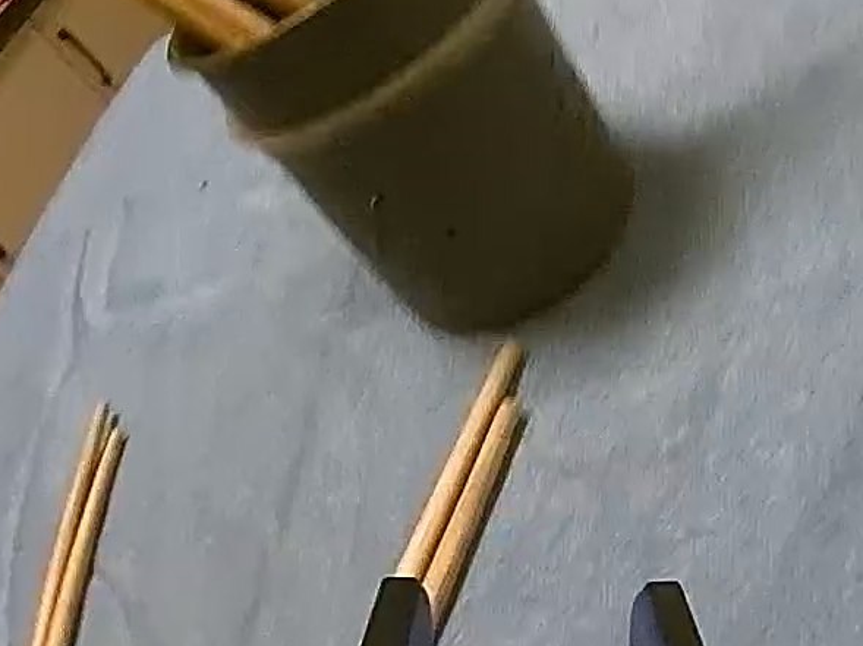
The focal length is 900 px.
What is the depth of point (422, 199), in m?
0.197
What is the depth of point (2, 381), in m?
0.388
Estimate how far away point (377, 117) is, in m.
0.177
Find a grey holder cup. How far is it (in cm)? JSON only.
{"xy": [430, 110], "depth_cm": 18.0}
